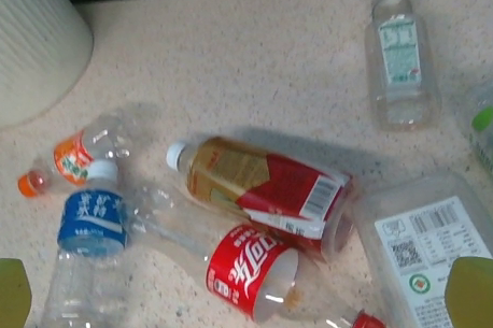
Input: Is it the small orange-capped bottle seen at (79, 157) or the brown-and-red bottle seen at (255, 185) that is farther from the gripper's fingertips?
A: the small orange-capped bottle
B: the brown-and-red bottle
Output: A
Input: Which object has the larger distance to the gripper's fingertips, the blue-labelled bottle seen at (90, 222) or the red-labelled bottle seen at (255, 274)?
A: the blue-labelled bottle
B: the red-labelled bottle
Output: A
